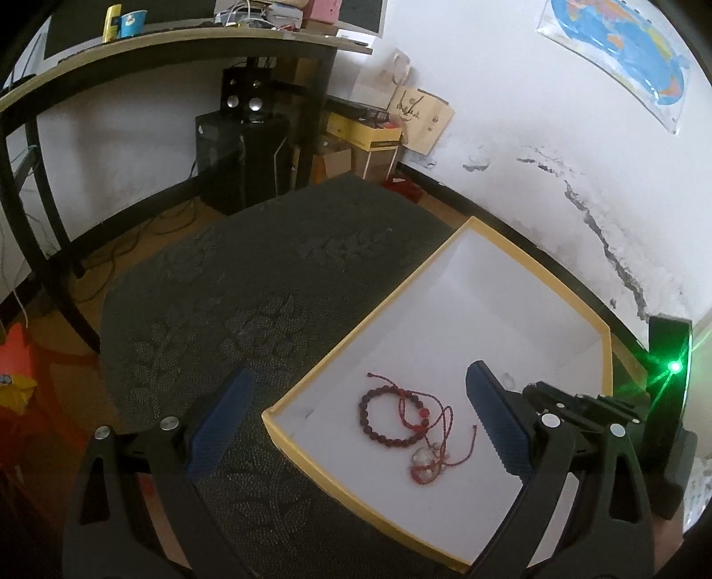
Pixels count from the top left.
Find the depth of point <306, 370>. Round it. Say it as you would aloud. ten inches
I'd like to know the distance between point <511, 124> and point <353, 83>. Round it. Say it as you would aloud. thirty-four inches
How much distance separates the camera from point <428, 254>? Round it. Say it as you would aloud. sixteen inches
